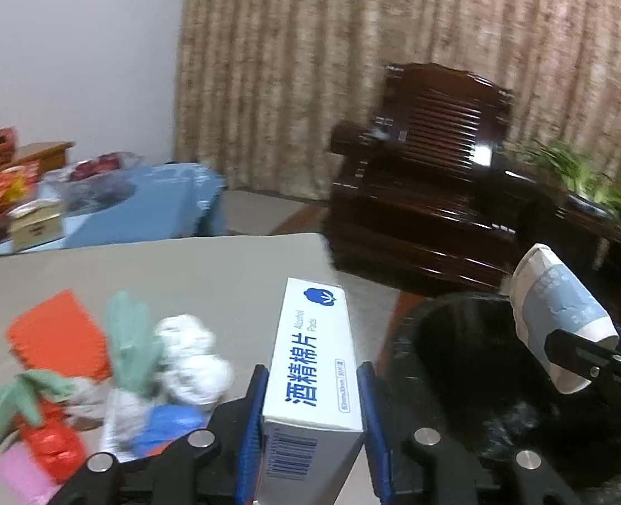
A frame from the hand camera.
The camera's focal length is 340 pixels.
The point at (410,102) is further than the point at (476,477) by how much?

1.60 m.

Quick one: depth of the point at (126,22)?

1.58 m.

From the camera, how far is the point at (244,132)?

2.25 m.

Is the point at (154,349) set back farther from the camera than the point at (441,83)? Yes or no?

No.

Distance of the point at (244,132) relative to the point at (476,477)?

2.42 m.

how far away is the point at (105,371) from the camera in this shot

0.29 m.

